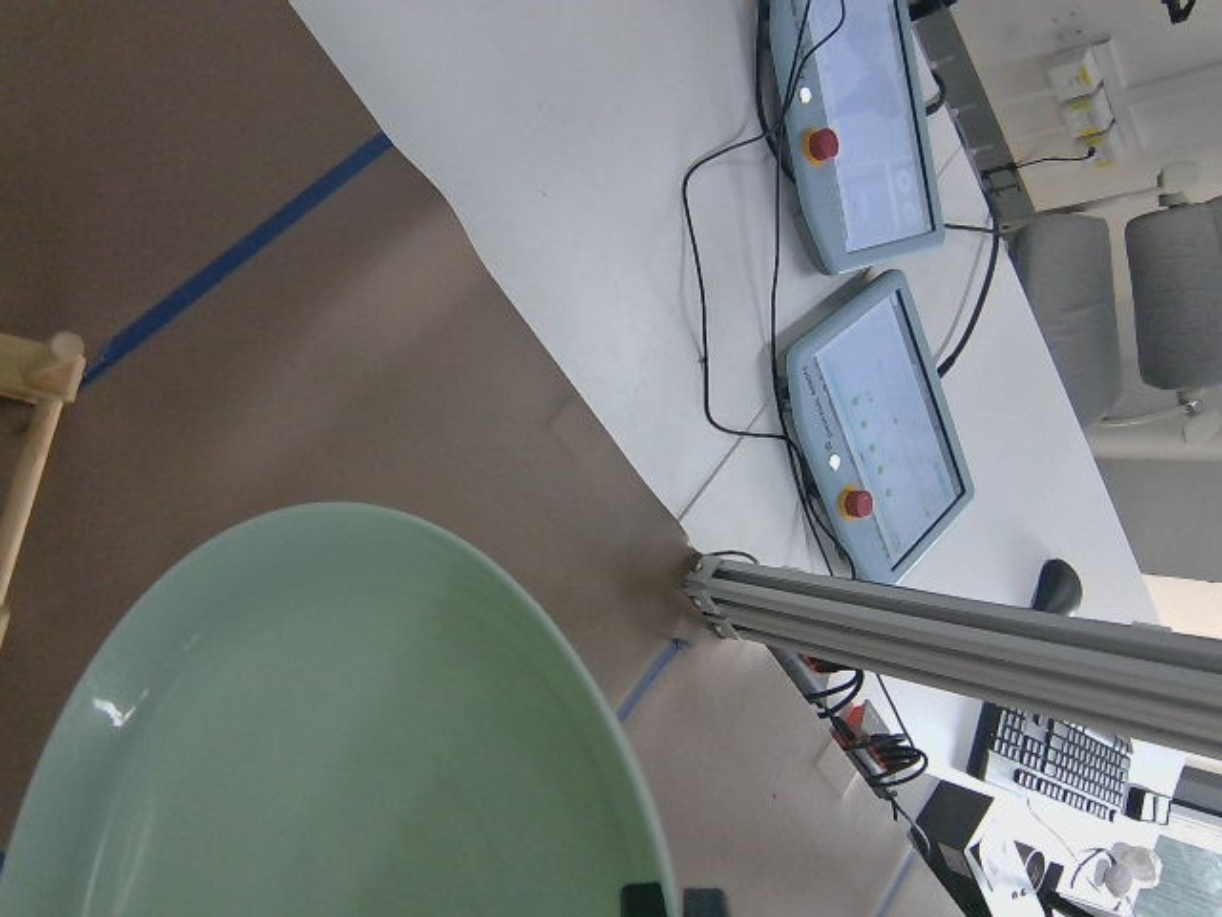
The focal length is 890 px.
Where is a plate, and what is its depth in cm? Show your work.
Position in the image: (342, 726)
Endpoints: (63, 709), (610, 709)
Size in the image = 610 - 63 = 547 px
True size ≈ 13.2 cm
Distance from the camera = focal length · true size / size in the image = 890 · 13.2 / 547 = 21.5 cm
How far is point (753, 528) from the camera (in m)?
0.88
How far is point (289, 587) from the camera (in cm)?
22.2
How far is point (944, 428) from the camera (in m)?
1.03
